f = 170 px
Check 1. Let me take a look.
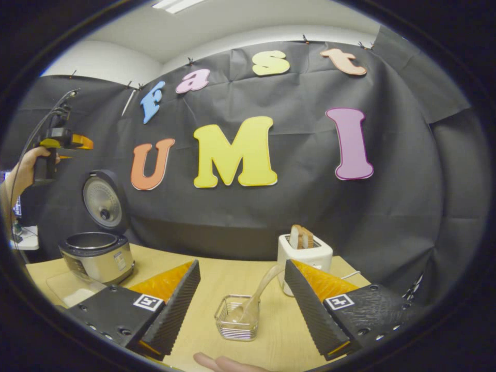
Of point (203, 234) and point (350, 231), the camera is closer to point (350, 231).
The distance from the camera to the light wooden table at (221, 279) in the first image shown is four hundred seventy-three millimetres.
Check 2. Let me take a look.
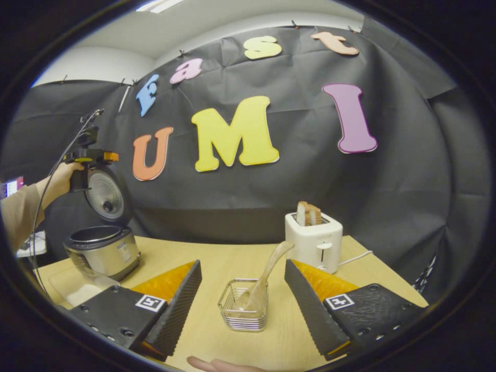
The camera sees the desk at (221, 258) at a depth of five hundred thirty-one millimetres.
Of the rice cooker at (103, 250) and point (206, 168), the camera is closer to the rice cooker at (103, 250).
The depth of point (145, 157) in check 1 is eight hundred sixteen millimetres.
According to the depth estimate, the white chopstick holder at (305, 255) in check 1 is three hundred forty-two millimetres from the camera.
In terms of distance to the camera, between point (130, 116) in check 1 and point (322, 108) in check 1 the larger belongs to point (130, 116) in check 1.
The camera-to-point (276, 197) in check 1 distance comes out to six hundred seven millimetres.
